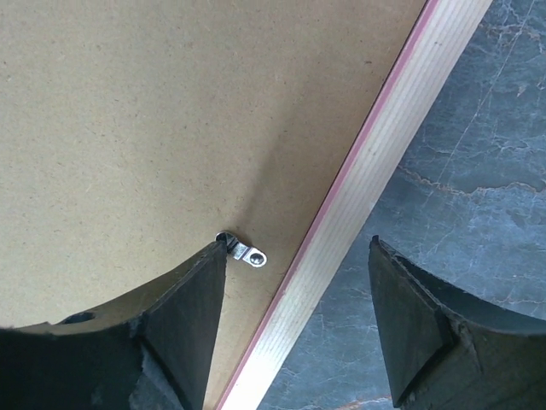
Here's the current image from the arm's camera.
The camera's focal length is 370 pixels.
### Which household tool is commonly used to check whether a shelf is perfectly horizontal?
A spirit level

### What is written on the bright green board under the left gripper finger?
The board is brown, not green, with no visible writing

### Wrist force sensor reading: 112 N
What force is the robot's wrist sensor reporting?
The wrist sensor is reporting a force of 112 N.

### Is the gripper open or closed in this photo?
It is open

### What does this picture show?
Two dark gripper fingers are over a brown board with a small metal piece on it and a pale, pink-edged strip along its side, next to a worn blue-grey surface.

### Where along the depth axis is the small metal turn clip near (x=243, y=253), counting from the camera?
~15.7 centimetres

